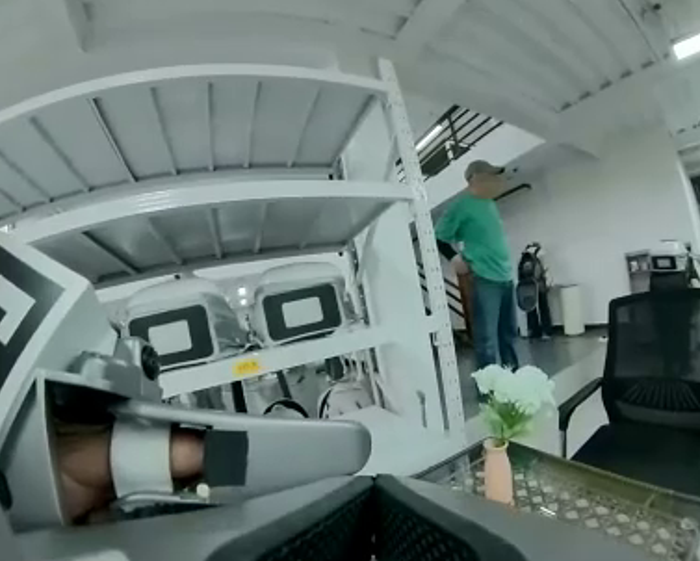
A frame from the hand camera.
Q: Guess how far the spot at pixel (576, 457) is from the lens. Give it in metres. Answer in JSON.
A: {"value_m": 0.68}
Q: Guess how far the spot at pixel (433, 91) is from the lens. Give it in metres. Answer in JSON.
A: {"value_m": 2.03}
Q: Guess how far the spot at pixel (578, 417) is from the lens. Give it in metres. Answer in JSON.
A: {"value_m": 1.58}
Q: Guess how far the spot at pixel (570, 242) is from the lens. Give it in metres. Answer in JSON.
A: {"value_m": 3.38}
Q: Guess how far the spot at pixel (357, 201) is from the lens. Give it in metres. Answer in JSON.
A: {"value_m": 0.92}
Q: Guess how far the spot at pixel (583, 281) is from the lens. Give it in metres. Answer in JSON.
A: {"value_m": 3.22}
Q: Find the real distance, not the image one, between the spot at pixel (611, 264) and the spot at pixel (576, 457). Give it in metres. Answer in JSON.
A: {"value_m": 3.59}
